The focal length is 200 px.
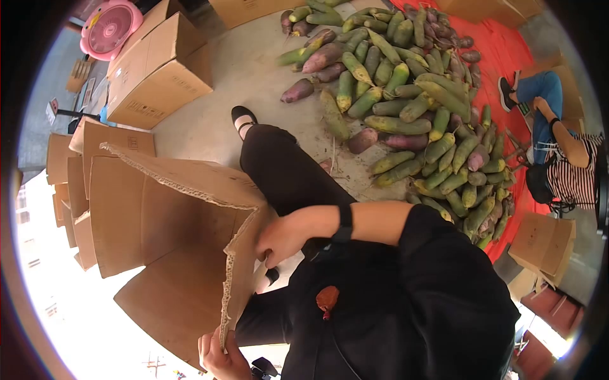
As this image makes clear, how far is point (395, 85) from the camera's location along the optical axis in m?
0.600

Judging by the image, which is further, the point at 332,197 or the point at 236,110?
the point at 236,110

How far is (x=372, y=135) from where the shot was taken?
0.661 meters

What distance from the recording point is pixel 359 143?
0.683 meters

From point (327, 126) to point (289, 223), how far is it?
534mm

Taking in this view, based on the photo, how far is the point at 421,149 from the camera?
659mm

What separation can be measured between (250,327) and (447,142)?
2.851 feet

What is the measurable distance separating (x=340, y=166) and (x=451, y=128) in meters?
0.497

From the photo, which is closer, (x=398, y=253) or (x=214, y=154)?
(x=398, y=253)

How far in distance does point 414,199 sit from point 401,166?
14.2 cm

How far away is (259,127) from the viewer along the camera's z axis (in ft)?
1.219

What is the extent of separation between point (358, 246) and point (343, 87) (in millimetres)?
591

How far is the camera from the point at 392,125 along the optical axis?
0.631 meters

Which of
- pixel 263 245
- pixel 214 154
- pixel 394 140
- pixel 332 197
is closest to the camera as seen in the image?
pixel 263 245

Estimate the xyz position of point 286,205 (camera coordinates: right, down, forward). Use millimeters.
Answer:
(-55, 32, 388)

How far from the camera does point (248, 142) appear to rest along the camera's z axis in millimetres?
362

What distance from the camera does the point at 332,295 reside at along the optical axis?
9.31 inches

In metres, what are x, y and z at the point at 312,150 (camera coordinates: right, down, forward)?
(-0.007, -0.152, 0.735)

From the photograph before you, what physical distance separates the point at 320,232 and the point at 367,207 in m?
0.077

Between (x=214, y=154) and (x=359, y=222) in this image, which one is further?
(x=214, y=154)

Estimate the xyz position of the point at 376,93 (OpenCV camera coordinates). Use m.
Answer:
(0.230, -0.358, 0.634)

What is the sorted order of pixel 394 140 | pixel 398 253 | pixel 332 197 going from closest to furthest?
pixel 398 253, pixel 332 197, pixel 394 140

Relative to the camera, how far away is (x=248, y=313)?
1.346ft
